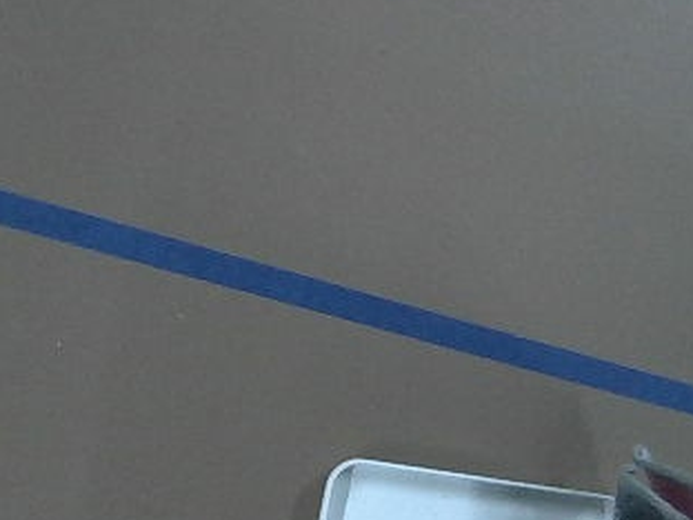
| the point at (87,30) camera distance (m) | 0.322 |
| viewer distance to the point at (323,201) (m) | 0.329 |
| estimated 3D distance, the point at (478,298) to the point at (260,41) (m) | 0.105 |
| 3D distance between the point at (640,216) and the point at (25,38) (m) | 0.200 |
